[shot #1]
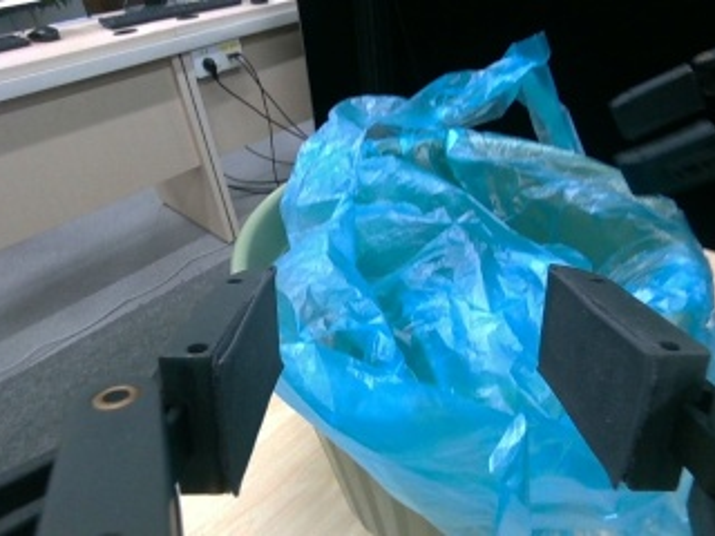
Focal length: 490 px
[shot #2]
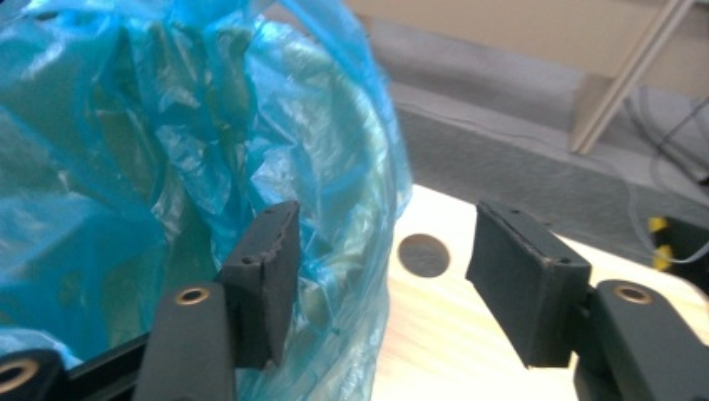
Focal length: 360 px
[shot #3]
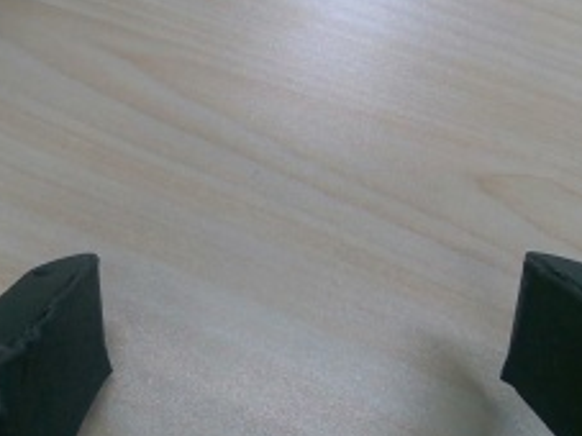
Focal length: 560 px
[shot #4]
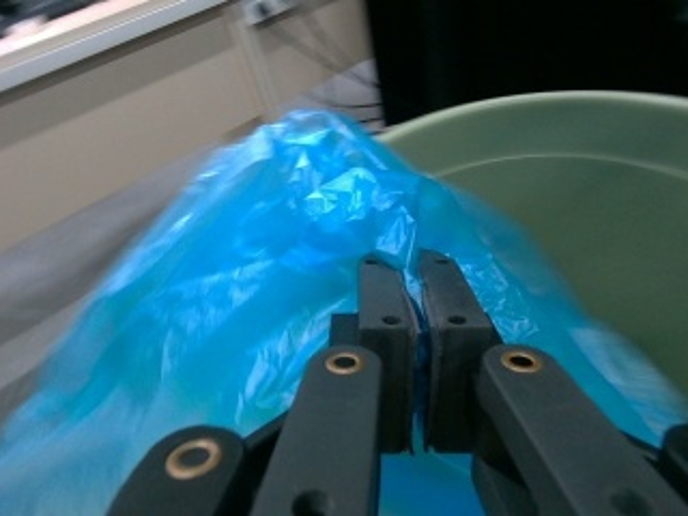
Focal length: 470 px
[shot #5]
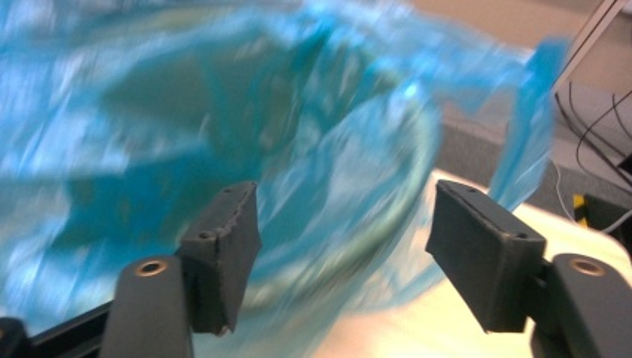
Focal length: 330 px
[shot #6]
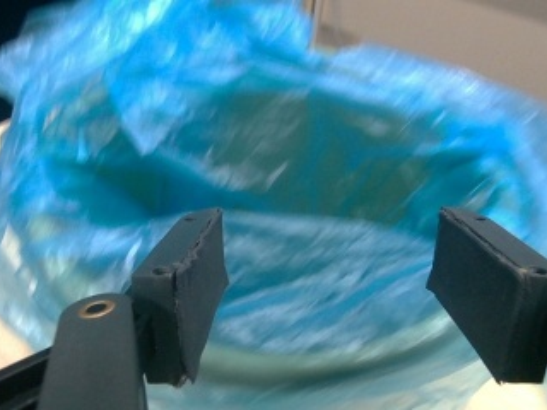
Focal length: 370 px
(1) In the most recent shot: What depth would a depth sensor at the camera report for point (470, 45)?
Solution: 1.3m
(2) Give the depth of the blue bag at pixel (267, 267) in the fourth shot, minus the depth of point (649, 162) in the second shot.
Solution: -1.3m
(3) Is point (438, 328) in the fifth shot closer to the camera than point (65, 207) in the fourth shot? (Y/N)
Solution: Y
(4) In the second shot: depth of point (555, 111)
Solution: 1.7m
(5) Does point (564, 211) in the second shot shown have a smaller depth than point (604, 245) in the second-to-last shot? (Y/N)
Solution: N
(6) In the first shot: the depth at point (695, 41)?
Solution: 0.9m
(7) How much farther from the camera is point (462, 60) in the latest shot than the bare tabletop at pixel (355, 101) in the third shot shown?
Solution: 1.2m
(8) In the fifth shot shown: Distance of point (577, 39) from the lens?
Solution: 1.2m
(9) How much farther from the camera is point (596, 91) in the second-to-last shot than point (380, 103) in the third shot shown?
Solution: 1.6m
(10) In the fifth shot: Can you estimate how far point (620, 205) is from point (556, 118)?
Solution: 0.5m
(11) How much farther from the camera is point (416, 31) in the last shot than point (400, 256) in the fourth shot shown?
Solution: 1.3m
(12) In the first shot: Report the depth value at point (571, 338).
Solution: 0.1m
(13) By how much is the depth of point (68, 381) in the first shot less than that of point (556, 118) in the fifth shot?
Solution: 0.3m
